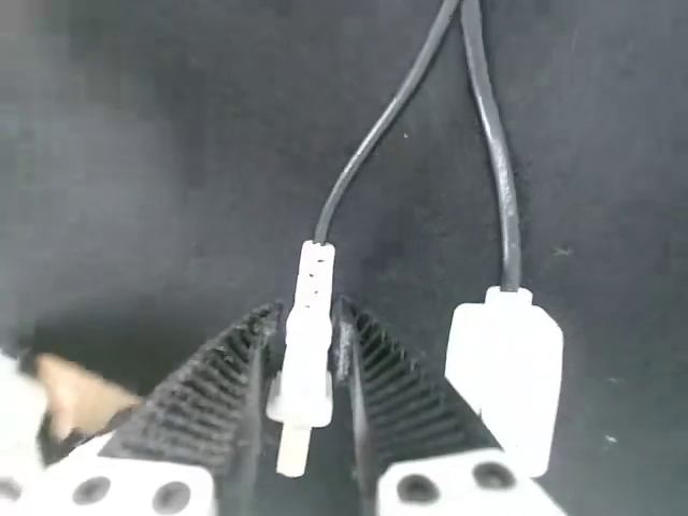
In the real scene, the spot at pixel (514, 281) and the slim white plug seen at (304, 356) are separated by 0.069 m, point to point.
The range from the camera to the slim white plug seen at (304, 356) is 0.121 m.
The spot at pixel (514, 281) sits 0.147 m from the camera.
The distance between the camera and the spot at pixel (626, 86) comes out to 0.132 m.
The camera sees the spot at pixel (124, 161) at a depth of 0.158 m.
The Euclidean distance from the spot at pixel (124, 161) to the spot at pixel (559, 364) measures 0.152 m.
The camera sees the spot at pixel (363, 110) at a depth of 0.143 m.
Looking at the spot at pixel (264, 17) and the spot at pixel (135, 283), what sits nearer the lens is the spot at pixel (264, 17).
